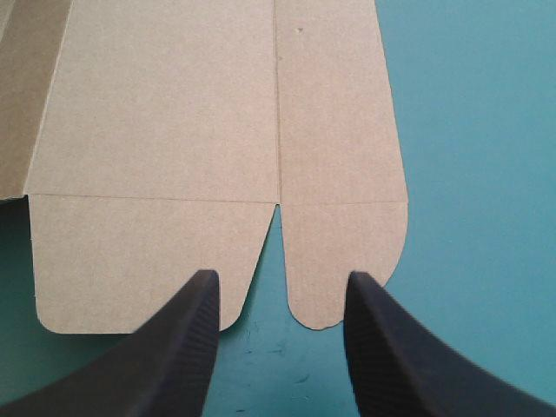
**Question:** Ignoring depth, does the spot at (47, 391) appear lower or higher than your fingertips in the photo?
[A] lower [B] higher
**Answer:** A

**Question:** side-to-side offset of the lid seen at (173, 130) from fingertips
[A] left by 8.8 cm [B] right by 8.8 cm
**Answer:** A

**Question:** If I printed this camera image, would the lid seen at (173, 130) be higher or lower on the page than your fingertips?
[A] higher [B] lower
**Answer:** A

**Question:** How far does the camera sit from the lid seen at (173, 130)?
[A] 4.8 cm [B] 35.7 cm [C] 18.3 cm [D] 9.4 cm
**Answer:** B

